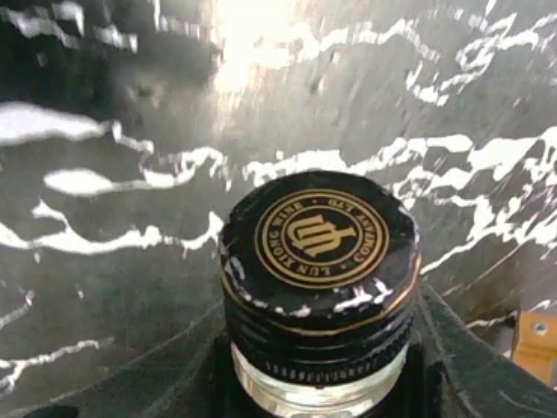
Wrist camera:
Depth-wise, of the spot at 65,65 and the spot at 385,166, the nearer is the spot at 65,65.
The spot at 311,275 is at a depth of 8.5 centimetres.
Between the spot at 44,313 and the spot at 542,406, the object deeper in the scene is the spot at 44,313.
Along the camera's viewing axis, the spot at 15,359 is 18.8 centimetres out.
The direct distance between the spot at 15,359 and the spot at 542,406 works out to 15.4 centimetres.
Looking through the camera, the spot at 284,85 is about 16.9 centimetres away.
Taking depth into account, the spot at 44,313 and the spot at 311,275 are 11.8 centimetres apart.
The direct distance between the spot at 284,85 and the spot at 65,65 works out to 5.3 centimetres.
